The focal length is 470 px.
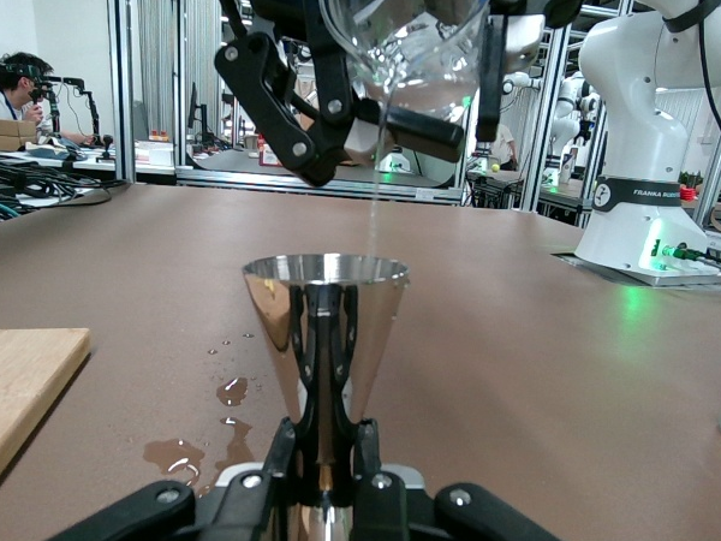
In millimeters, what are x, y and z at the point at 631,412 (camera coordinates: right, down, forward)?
(197, 104, 338)

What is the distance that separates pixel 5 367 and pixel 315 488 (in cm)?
25.9

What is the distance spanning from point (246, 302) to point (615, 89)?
0.620 metres

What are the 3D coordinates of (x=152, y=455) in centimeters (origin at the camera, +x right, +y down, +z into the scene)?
(-11.3, 10.0, 24.9)

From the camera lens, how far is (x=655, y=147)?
2.263 feet

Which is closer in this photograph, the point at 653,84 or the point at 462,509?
the point at 462,509

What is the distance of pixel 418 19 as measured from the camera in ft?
0.680

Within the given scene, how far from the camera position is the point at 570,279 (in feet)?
2.301

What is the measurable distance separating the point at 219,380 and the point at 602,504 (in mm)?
248

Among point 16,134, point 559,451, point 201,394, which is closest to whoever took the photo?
point 559,451

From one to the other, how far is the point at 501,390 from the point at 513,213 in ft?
3.809

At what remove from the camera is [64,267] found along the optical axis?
0.539 m

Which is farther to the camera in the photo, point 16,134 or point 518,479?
point 16,134

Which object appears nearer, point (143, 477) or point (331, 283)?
point (331, 283)

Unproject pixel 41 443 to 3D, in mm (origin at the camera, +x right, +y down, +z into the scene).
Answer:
(-173, 93, 249)

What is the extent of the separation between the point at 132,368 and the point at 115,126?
1.084 meters

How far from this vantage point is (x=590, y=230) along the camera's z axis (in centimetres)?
78.5

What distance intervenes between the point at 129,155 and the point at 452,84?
1.218m

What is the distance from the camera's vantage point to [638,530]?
0.230 metres

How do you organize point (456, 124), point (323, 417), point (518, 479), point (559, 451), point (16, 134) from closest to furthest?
point (323, 417)
point (456, 124)
point (518, 479)
point (559, 451)
point (16, 134)

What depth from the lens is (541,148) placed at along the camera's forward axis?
4.577ft

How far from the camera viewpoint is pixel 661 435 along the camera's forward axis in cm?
31.4

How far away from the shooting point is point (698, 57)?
0.552 metres
